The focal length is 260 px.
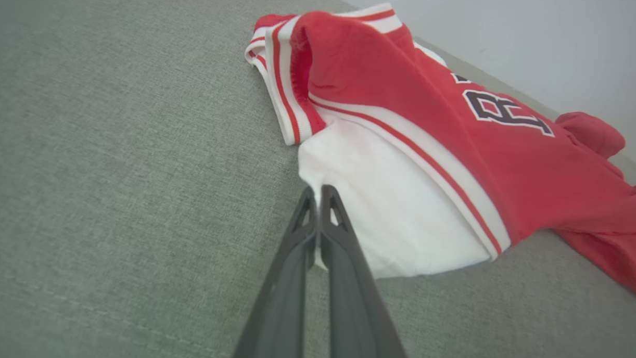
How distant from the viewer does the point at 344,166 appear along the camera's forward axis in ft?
0.416

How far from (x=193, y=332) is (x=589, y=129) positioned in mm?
324

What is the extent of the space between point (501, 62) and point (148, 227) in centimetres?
70.5

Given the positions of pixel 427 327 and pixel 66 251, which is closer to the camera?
pixel 66 251

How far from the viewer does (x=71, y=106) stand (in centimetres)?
13.3

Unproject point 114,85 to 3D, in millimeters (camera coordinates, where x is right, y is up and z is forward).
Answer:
(-122, 56, 147)

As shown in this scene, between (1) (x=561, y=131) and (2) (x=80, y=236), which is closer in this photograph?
(2) (x=80, y=236)

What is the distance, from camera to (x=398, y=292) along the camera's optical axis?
0.450 feet

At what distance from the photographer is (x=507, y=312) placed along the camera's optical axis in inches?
5.85

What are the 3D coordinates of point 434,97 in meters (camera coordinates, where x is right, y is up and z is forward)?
(0.063, 0.044, 0.136)

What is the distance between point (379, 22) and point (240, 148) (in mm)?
106

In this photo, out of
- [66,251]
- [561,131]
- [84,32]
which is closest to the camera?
[66,251]

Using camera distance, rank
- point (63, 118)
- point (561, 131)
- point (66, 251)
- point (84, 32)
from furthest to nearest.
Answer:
point (561, 131), point (84, 32), point (63, 118), point (66, 251)

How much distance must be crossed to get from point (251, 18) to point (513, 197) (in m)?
0.252

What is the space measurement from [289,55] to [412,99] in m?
0.071

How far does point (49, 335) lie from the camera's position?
0.097 m

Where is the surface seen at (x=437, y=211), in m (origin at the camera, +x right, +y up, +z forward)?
(0.066, -0.018, 0.140)

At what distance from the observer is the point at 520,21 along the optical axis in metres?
0.492

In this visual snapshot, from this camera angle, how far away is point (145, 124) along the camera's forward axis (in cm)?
14.1

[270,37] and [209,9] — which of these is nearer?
[270,37]

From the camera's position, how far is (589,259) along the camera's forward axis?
19.7cm

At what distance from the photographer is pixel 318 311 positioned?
12.3cm

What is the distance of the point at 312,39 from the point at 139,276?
0.459 ft
